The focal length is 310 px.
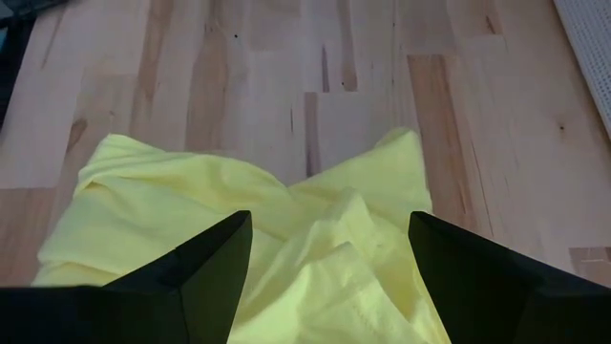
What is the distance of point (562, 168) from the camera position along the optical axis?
0.738ft

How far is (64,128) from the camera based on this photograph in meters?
0.23

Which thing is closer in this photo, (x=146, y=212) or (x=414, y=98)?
(x=146, y=212)

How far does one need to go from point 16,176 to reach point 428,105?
309 millimetres

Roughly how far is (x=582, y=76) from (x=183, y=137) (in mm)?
322

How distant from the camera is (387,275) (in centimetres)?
16.7

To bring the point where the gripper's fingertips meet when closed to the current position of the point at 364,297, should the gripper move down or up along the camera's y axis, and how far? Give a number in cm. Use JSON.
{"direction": "down", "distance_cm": 4.0}

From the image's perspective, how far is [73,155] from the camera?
22.6 cm

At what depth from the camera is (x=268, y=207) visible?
19.5cm

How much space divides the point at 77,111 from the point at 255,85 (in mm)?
139

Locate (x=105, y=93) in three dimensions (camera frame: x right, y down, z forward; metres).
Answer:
(-0.159, -0.063, 0.244)

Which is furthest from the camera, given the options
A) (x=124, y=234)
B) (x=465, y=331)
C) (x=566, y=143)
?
(x=566, y=143)

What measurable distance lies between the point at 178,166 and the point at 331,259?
110mm

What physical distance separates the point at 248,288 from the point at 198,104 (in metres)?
0.15

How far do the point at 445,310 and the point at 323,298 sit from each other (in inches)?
2.73

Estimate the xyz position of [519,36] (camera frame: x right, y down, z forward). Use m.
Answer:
(0.184, -0.117, 0.264)

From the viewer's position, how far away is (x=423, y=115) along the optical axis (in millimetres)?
238

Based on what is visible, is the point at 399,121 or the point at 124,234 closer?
the point at 124,234

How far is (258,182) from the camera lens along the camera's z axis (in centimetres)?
19.8

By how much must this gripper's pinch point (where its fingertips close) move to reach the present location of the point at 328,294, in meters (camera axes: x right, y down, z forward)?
(0.000, 0.038, 0.035)

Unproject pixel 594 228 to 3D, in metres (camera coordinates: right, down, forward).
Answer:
(0.198, 0.038, 0.210)

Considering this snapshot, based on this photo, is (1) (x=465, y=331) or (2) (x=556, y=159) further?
(2) (x=556, y=159)

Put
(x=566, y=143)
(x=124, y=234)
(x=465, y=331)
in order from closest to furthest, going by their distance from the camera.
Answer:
(x=465, y=331) < (x=124, y=234) < (x=566, y=143)

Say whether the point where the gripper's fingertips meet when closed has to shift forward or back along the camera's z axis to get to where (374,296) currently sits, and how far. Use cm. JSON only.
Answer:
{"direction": "forward", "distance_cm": 3.6}

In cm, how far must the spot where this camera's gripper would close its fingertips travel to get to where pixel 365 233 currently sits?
6.5

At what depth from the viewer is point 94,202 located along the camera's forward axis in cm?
17.7

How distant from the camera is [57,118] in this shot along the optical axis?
9.28 inches
